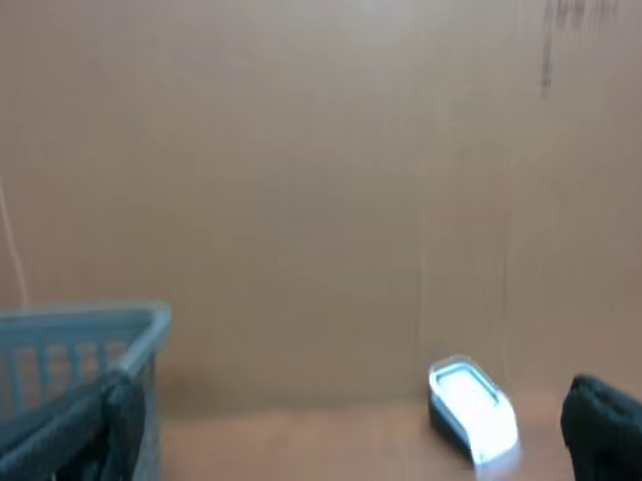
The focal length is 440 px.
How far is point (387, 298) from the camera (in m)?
0.728
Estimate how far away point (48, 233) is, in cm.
68.0
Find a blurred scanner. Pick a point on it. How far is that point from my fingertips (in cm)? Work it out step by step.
Where the fingertips would meet: pixel (339, 395), depth ≈ 9.5 cm
Blurred scanner: pixel (474, 414), depth ≈ 61.4 cm
Ahead = object depth - fingertip depth = 61.4 - 9.5 = 51.9 cm
Right of the fingertips ≈ 18.5 cm
Down from the fingertips ≈ 21.2 cm
Distance = √(ahead² + right² + down²) = √(51.9² + 18.5² + 21.2²) = 59.0 cm
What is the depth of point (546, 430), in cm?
65.6
